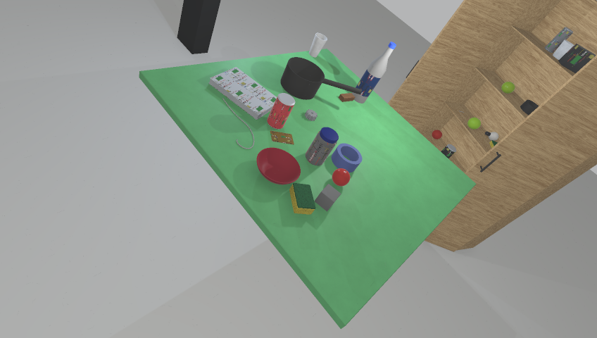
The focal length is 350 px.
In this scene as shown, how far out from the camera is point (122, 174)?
5.693ft

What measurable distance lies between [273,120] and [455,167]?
91.6 centimetres

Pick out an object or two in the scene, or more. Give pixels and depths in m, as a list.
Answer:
- bottle (373, 74): 1.558 m
- sponge (302, 198): 1.057 m
- bowl (278, 166): 1.154 m
- can (281, 110): 1.220 m

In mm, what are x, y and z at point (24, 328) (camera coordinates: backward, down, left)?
(-1199, 549, 944)

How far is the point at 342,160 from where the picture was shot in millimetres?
1253

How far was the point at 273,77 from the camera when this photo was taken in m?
1.505

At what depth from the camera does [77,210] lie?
1532 mm

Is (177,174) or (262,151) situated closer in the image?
(262,151)

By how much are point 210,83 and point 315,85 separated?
1.386ft

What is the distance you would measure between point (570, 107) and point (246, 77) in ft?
4.669

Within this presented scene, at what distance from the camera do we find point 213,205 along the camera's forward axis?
183.4 centimetres

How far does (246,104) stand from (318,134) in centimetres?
30.0

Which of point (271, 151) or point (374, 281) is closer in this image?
point (374, 281)

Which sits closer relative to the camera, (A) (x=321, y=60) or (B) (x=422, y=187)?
(B) (x=422, y=187)

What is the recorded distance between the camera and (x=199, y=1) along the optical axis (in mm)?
2380

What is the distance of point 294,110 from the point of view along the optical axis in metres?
1.407

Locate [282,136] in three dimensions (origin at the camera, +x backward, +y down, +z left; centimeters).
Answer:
(-126.8, -11.7, 5.8)

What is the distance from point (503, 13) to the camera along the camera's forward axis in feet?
6.478
